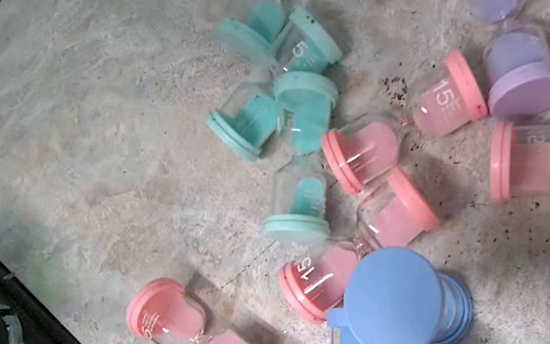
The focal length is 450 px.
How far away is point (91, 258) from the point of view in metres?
0.418

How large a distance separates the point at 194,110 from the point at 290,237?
6.03 inches

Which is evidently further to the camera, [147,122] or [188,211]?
[147,122]

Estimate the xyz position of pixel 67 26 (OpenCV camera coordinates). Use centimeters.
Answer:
(-19.3, -12.6, 52.2)

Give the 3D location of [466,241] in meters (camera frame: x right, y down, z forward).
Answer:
(0.121, 0.040, 0.261)

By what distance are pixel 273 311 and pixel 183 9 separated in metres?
0.267

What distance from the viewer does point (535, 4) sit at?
0.921 ft

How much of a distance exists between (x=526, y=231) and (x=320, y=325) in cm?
14.6

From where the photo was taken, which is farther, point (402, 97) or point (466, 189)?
point (402, 97)

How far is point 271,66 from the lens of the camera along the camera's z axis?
1.178 feet

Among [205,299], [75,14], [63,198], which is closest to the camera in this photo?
[205,299]

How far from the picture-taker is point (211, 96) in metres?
0.400

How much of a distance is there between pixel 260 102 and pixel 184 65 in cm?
10.3

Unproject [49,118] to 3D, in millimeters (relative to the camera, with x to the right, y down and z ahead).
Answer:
(-205, -42, 497)

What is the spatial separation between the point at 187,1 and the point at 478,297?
0.345 meters

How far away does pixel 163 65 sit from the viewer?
17.28 inches

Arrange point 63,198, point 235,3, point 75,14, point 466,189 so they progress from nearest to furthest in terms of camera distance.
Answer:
1. point 466,189
2. point 235,3
3. point 63,198
4. point 75,14

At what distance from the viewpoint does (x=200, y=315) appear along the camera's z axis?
12.90 inches

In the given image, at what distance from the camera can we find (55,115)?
19.46 inches

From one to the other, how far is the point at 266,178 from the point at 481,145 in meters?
0.159

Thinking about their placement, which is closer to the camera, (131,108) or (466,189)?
(466,189)

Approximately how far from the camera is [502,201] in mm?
257

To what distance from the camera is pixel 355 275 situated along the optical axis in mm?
203
